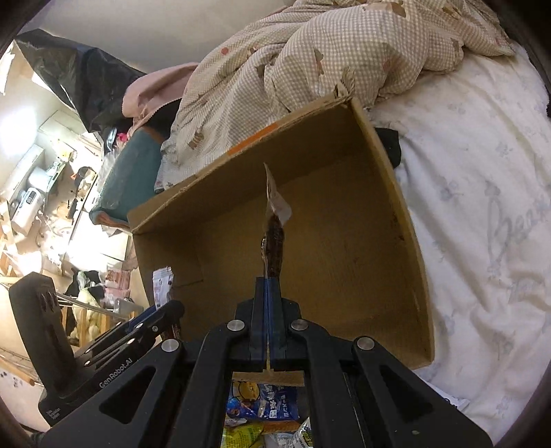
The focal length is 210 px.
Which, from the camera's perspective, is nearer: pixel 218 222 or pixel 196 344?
pixel 196 344

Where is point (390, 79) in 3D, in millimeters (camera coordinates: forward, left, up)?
(225, -189, 230)

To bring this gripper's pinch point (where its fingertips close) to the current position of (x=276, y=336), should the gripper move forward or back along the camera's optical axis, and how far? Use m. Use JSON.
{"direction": "back", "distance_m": 0.053}

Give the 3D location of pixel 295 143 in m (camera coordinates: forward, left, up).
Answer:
(0.150, -0.022, 0.064)

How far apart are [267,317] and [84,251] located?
2765mm

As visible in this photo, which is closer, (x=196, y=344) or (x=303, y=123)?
(x=196, y=344)

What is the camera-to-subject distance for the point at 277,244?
0.141 metres

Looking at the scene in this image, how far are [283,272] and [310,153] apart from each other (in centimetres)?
13.7

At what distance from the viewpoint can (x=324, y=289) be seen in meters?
0.217

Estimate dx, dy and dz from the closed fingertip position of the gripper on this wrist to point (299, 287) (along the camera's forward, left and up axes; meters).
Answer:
(0.104, -0.036, -0.029)

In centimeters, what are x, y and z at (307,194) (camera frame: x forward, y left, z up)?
(22.6, -4.3, 3.8)

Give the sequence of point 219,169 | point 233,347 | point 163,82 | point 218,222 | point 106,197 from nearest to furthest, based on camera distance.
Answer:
point 233,347 < point 219,169 < point 218,222 < point 106,197 < point 163,82

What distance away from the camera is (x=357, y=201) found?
200 millimetres

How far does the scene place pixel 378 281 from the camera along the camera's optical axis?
0.189 metres

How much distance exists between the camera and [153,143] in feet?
2.356

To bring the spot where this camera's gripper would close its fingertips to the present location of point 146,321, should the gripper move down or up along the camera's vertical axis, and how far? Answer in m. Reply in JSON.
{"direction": "down", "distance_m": 0.041}

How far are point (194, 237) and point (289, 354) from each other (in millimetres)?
278

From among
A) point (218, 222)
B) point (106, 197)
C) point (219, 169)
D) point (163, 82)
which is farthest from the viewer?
point (163, 82)

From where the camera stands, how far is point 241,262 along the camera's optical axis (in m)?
0.274

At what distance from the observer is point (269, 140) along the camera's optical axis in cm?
13.6

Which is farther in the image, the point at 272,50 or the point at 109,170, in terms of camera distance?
the point at 109,170

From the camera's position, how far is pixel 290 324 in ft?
0.263

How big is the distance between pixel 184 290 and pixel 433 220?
326 mm

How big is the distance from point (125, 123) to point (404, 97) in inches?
41.16

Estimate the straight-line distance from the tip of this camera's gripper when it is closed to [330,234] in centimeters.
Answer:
11.3

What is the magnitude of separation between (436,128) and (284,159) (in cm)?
22.5

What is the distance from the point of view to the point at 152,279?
24.0 centimetres
